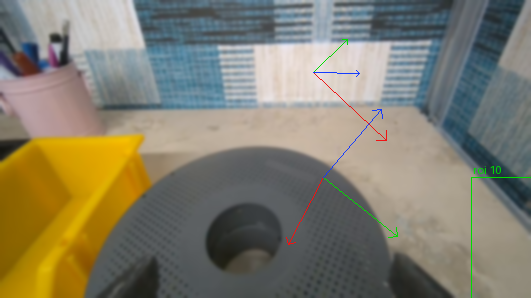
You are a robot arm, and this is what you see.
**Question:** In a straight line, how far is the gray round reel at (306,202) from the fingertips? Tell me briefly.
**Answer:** The gray round reel at (306,202) is located 11.2 cm from the end effector's fingertips.

